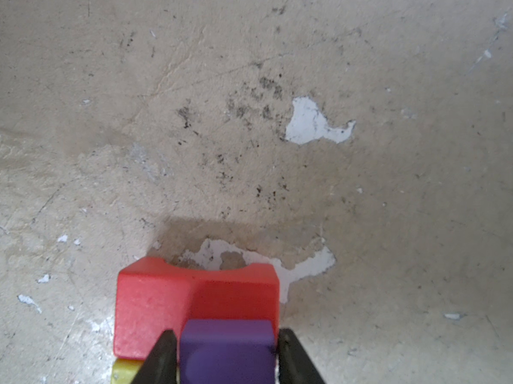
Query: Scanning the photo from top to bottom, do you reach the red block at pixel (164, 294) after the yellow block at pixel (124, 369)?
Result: no
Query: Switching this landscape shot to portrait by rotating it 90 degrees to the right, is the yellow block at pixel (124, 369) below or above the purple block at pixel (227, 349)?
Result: above
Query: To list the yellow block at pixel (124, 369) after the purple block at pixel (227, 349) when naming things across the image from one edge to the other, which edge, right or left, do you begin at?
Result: right
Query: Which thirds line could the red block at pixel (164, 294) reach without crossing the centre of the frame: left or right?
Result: left
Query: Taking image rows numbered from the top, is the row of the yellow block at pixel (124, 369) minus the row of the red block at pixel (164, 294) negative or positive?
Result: positive
